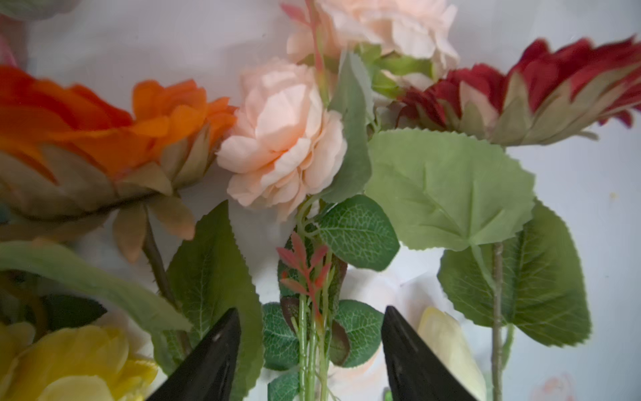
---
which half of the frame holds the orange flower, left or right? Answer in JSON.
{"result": "left"}
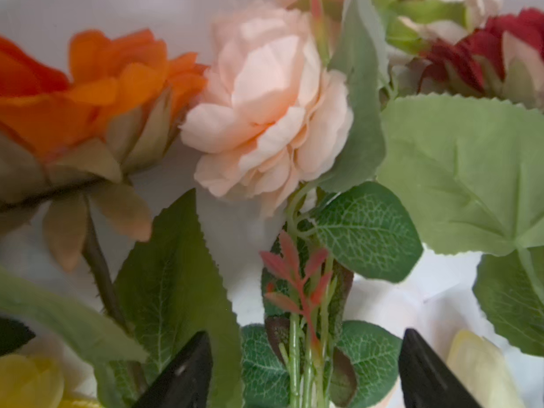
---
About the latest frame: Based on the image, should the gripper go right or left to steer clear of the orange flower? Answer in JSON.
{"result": "right"}
